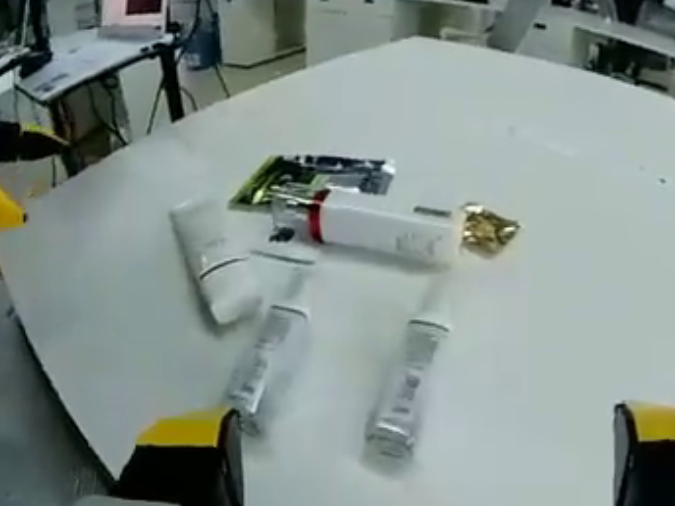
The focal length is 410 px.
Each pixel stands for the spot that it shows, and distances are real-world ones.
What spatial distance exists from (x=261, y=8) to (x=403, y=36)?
154.9 cm

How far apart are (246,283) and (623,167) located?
1.631 ft

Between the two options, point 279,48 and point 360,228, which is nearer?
point 360,228

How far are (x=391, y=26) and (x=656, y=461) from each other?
9.281ft

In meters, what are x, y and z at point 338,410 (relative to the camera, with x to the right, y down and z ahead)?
(-0.003, 0.097, 0.244)

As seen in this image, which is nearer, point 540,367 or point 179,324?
point 540,367

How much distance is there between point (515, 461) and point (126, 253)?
377mm

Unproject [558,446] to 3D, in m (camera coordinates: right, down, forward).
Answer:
(0.125, 0.120, 0.204)

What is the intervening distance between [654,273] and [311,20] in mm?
3103

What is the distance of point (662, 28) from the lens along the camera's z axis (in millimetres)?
2346

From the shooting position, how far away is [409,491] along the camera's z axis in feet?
0.654

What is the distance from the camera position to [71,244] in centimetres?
40.2

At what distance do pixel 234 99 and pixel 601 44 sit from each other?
3.328 metres

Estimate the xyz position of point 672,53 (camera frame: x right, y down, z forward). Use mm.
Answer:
(1804, -1122, 1547)

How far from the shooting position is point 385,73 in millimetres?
787

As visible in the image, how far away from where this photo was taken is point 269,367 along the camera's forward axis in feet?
0.791

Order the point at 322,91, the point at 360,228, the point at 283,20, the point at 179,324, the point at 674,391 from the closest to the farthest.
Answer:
1. the point at 674,391
2. the point at 179,324
3. the point at 360,228
4. the point at 322,91
5. the point at 283,20

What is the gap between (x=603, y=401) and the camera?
0.721 feet

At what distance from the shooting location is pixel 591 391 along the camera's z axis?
0.746ft

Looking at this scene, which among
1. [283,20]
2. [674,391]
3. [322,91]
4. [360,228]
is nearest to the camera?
[674,391]

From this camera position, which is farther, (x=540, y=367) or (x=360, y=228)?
(x=360, y=228)

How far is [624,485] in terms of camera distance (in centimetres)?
6.8

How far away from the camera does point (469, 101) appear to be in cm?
65.2
